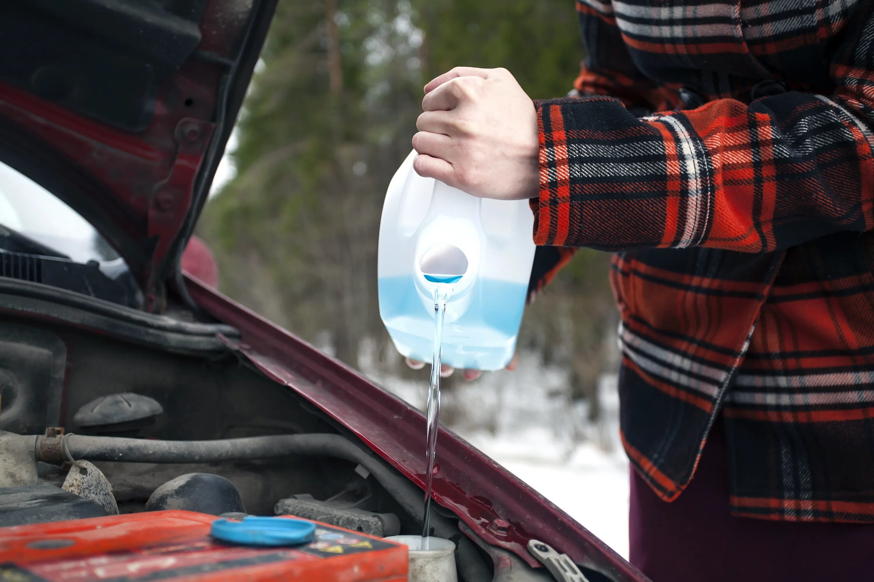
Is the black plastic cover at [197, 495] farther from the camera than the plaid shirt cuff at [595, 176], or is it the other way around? black plastic cover
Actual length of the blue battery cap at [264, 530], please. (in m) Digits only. 0.081
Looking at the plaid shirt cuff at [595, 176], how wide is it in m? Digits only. 0.132
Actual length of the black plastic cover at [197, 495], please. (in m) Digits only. 0.093
